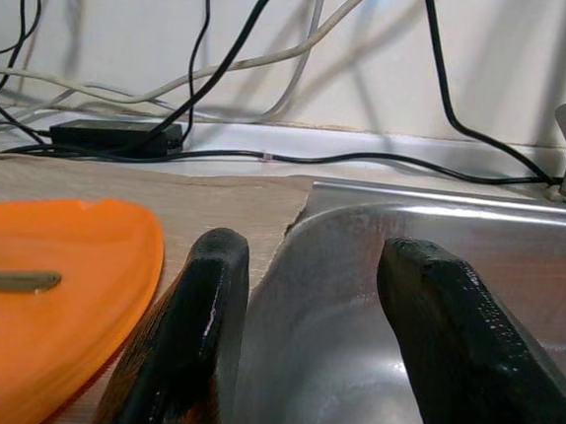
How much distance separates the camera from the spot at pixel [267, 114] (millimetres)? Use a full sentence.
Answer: The photo places the spot at pixel [267, 114] at a depth of 448 millimeters.
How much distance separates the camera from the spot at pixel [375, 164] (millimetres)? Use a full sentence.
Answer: The photo places the spot at pixel [375, 164] at a depth of 427 millimeters.
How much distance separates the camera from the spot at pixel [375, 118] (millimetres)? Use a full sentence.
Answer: The photo places the spot at pixel [375, 118] at a depth of 429 millimeters.
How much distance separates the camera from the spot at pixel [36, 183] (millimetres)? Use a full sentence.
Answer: The photo places the spot at pixel [36, 183] at a depth of 330 millimeters.
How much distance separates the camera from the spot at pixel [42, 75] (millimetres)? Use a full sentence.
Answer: The photo places the spot at pixel [42, 75] at a depth of 478 millimeters.
